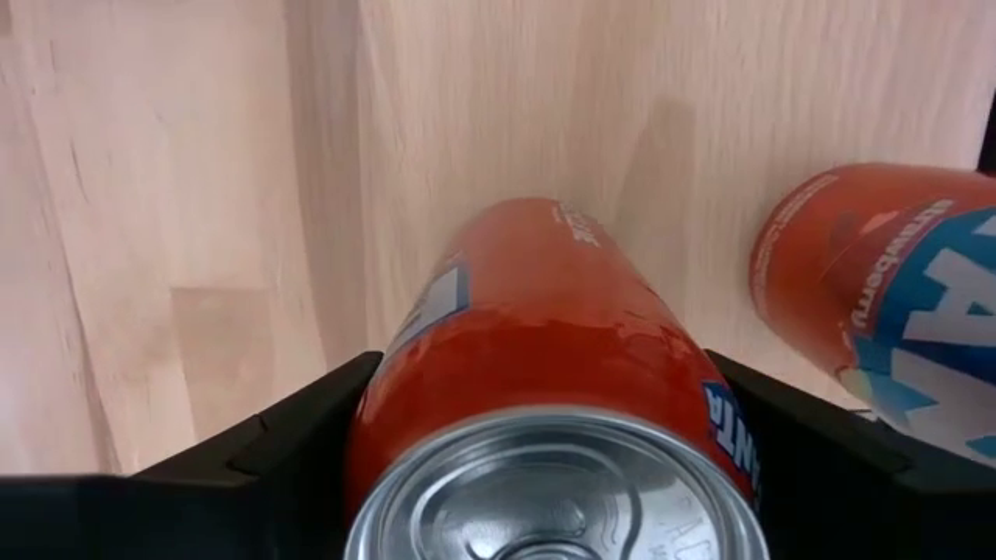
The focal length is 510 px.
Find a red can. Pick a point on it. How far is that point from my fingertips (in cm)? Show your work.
Where the fingertips would meet: at (544, 369), depth ≈ 10.9 cm
Red can: at (545, 375), depth ≈ 6.7 cm
Forward = object depth - fingertip depth = 6.7 - 10.9 = -4.2 cm
Right of the fingertips ≈ -0.4 cm
Down from the fingertips ≈ -0.6 cm
Total distance = √(forward² + right² + down²) = √((-4.2)² + (-0.4)² + (-0.6)²) = 4.3 cm
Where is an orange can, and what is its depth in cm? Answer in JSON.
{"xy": [873, 257], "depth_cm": 11.3}
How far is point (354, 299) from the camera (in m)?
0.228
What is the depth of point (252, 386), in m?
0.244
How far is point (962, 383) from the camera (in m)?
0.087
